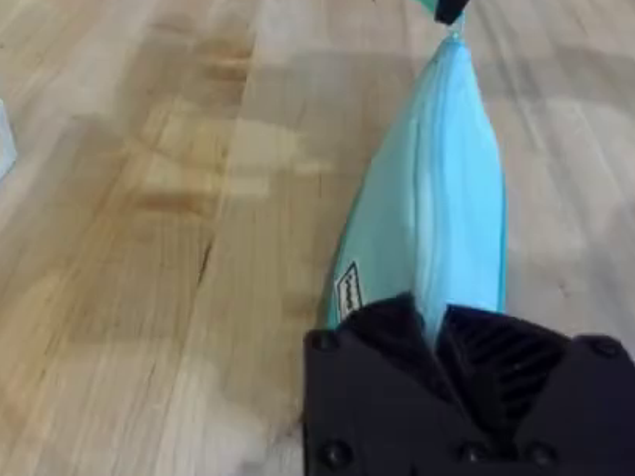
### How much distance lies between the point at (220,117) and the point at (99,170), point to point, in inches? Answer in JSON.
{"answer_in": 3.7}

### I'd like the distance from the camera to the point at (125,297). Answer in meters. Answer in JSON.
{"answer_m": 0.284}

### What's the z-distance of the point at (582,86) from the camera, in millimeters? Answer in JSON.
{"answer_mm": 491}

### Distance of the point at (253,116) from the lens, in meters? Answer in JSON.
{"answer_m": 0.400}

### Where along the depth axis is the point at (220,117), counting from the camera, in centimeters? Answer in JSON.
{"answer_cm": 39.3}

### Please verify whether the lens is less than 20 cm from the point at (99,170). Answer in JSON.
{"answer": false}

